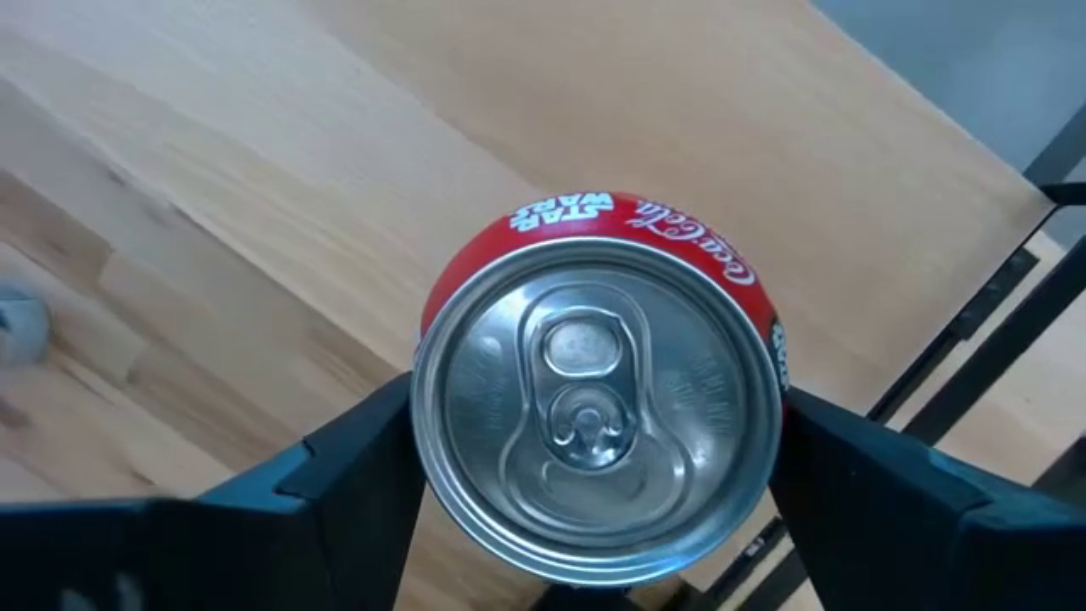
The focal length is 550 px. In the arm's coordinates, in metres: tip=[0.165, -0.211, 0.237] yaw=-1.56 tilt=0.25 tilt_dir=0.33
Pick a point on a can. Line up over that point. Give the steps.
Can: pixel (601, 381)
Where the gripper would land: (607, 398)
Error right in the picture ≈ -0.002 m
Error up in the picture ≈ 0.010 m
Picture right, in the arm's axes = (cos(yaw), sin(yaw)) = (cos(-1.56), sin(-1.56)) = (0.011, -1.000)
Picture up, in the arm's axes = (-sin(yaw), cos(yaw)) = (1.000, 0.011)
Move = error right × picture right + error up × picture up = -0.002 × (0.011, -1.000) + 0.010 × (1.000, 0.011) = (0.010, 0.002) m
Goal = tip + move = (0.165, -0.211) + (0.010, 0.002) = (0.175, -0.209) m
Distance to move = √(0.010² + 0.002²) = 0.010 m
Lined up already (within 0.02 m)? 0.010 < 0.02, so yes
